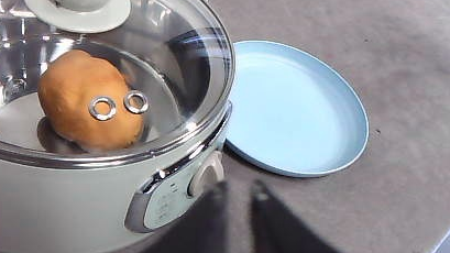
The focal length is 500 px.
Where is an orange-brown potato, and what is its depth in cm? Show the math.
Position in the image: (75, 94)
Edge pixels: (60, 136), (123, 73)
Apparent size = √((123 − 60)² + (136 − 73)²) = 89 px
Real size ≈ 6.9 cm
Depth = focal length × real size ÷ apparent size = 500 × 6.9 ÷ 89 = 38.8 cm
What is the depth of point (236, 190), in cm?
47.9
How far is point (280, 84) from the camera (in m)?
0.603
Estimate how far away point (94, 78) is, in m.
0.387
